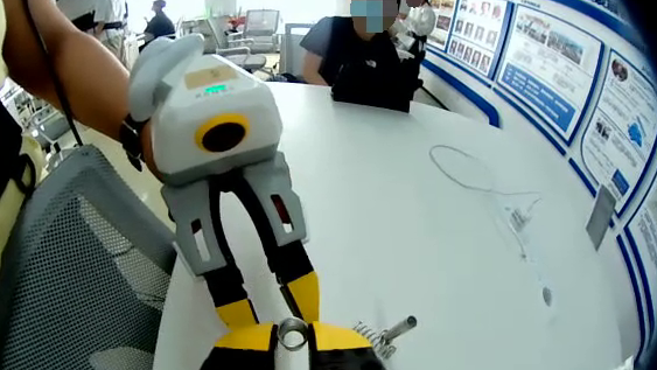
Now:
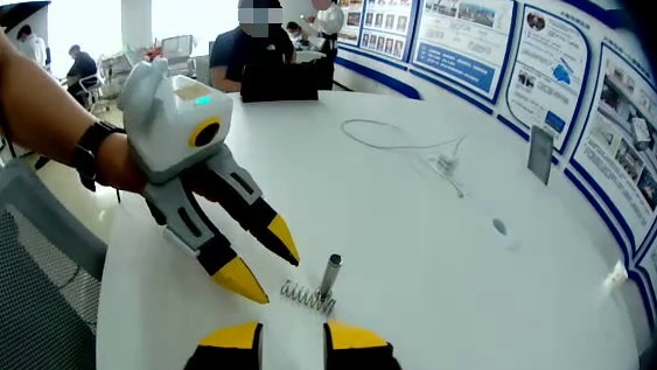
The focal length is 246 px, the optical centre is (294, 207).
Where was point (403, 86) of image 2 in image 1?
[485, 105]
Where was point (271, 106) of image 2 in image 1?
[362, 112]
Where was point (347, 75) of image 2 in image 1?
[431, 79]
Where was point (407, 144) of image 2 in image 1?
[488, 185]
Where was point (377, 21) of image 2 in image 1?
[467, 30]
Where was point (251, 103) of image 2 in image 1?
[342, 103]
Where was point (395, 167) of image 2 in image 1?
[473, 212]
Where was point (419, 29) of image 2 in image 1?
[508, 49]
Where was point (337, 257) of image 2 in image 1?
[413, 319]
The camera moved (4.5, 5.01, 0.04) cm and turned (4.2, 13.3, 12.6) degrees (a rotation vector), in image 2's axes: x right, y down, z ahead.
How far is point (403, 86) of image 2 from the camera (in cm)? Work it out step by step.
Same point in image 1: (485, 105)
Lens distortion: too large to triangulate
Estimated depth ≈ 254.9 cm
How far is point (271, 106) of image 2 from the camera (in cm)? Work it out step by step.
Same point in image 1: (362, 112)
Lens distortion: too large to triangulate
Estimated depth ≈ 61.5 cm
